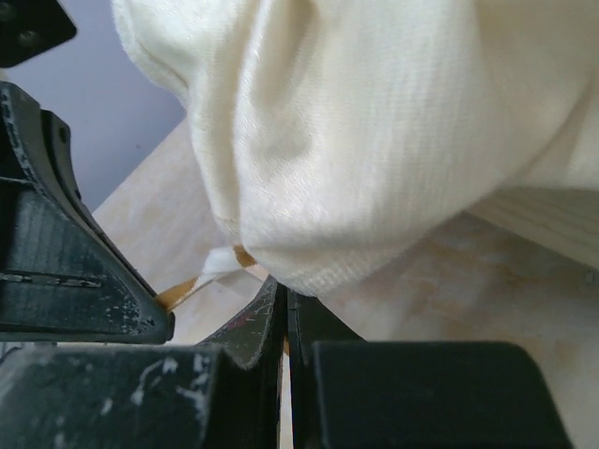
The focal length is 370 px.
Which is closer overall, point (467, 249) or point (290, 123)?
point (290, 123)

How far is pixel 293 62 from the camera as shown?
0.073 meters

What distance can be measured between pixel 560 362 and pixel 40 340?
8.10 inches

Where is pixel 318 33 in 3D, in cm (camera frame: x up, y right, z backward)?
(3.7, 0.4, -7.0)

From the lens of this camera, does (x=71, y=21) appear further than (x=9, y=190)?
Yes

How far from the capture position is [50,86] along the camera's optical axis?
0.472 metres

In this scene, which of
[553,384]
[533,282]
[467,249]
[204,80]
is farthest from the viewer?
[467,249]

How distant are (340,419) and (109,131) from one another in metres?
0.592

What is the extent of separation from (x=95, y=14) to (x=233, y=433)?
57.7 centimetres

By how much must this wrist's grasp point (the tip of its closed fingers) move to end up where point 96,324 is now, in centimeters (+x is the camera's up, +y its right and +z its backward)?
(-2.0, -8.0, -0.2)

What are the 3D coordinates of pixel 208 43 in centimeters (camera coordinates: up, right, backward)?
(4.4, -2.2, -8.6)

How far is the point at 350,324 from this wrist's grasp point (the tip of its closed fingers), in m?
0.066

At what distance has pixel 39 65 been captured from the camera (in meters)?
0.458

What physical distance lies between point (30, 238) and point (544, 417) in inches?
6.89

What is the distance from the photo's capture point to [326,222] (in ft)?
0.228

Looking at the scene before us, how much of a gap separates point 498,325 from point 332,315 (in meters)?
0.103

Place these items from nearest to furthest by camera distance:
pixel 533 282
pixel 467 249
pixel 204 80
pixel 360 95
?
pixel 360 95, pixel 204 80, pixel 533 282, pixel 467 249

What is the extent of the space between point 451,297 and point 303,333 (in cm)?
11.9

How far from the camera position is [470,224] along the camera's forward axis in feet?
0.632

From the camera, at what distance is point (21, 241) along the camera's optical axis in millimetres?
146

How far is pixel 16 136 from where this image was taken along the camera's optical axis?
14.0 cm

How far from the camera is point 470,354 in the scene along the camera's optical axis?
33 mm

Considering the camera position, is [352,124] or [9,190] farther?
[9,190]

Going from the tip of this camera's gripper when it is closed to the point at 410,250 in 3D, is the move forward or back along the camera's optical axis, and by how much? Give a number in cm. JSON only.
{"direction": "forward", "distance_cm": 5.5}

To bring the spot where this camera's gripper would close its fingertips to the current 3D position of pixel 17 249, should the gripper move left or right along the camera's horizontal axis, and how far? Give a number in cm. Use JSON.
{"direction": "left", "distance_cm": 11.0}

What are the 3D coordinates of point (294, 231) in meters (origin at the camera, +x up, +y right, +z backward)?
(-0.001, -0.001, -0.074)

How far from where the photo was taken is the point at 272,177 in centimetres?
7.8
